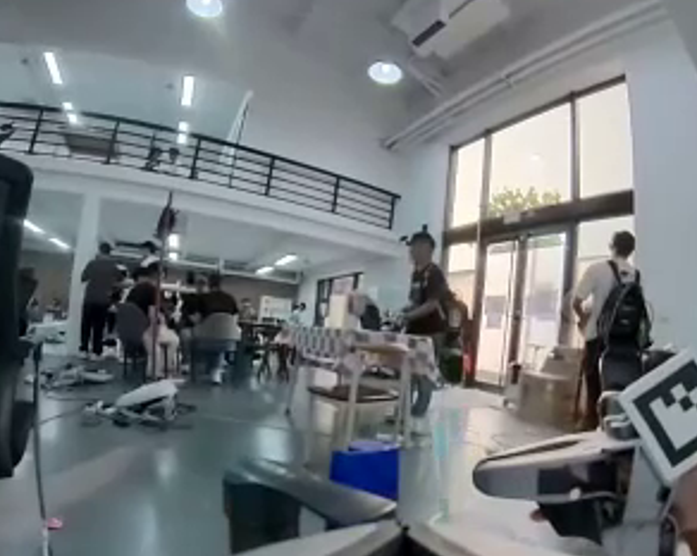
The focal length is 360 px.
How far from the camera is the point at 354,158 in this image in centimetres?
679.2

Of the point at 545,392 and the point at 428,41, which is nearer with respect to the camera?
the point at 545,392

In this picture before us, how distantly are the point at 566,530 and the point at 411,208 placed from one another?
6769mm

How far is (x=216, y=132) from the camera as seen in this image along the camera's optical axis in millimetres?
6395

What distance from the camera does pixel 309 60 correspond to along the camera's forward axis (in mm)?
6158

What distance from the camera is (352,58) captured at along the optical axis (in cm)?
609.3

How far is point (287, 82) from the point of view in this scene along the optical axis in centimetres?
615.2

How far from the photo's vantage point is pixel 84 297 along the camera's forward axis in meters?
4.279

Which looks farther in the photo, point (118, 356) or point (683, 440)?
point (118, 356)

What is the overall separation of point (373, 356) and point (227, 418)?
1.439 meters

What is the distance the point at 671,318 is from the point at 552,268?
1.796m

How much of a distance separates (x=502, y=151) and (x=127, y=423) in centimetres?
589.5

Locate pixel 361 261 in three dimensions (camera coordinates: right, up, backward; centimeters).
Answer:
(25.8, 34.5, -741.0)

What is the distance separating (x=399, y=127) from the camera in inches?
274.41

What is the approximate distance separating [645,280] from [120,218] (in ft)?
23.580

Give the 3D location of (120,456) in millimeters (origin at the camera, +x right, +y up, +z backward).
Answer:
(-1203, -856, -1592)

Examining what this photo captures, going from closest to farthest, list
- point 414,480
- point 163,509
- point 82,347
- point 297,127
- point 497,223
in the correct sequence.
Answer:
point 163,509 < point 414,480 < point 82,347 < point 497,223 < point 297,127

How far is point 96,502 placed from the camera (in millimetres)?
1121

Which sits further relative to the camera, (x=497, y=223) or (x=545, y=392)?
(x=497, y=223)

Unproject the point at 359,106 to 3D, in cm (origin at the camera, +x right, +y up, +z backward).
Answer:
(13.8, 320.9, -664.3)

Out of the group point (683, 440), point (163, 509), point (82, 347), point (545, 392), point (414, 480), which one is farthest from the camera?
point (82, 347)

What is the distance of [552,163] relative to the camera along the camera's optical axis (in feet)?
14.967

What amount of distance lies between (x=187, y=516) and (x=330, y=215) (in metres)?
5.669
